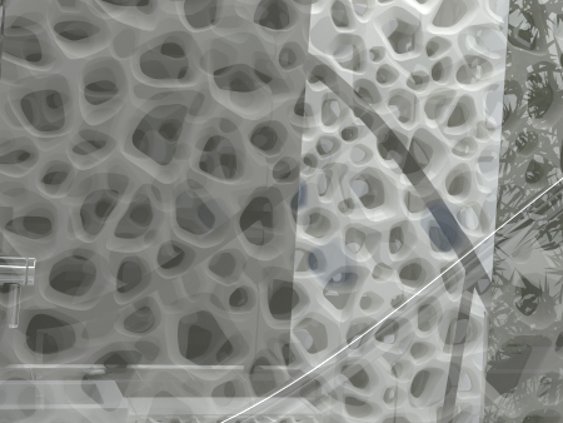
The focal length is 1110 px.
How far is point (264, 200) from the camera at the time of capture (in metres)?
1.03

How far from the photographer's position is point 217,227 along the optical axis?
1019 millimetres

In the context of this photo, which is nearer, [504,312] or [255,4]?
[255,4]

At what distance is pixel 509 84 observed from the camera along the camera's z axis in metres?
1.09

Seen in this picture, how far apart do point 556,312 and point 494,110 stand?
0.70 feet

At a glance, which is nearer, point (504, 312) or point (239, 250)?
point (239, 250)

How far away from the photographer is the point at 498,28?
1.08 meters

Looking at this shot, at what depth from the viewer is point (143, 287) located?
3.30 ft

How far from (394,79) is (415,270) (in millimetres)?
186

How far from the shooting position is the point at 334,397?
106 cm

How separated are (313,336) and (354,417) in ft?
0.29

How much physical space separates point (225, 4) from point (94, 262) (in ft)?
0.85

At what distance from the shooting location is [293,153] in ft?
3.39

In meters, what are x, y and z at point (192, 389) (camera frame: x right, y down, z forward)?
(-0.08, 0.16, 1.03)

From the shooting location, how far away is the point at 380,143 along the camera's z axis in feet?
3.46

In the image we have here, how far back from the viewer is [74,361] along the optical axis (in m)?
1.00

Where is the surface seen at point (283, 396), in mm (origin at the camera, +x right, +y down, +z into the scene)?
(2, 171, 1049)

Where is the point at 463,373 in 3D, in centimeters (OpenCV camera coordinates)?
(18, 16, 110)

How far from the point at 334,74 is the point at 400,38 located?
8 cm

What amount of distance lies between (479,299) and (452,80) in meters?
0.22

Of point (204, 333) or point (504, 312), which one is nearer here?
point (204, 333)
